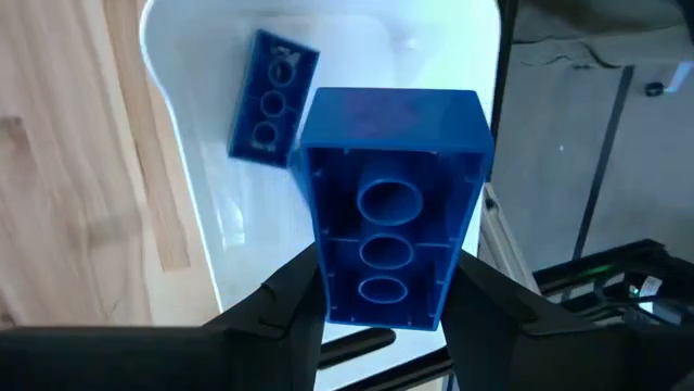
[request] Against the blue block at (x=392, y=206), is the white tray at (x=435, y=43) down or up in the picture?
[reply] up
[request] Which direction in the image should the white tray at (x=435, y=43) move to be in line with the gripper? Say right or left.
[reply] left
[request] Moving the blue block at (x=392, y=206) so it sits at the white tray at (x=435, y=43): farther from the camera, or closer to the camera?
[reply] farther
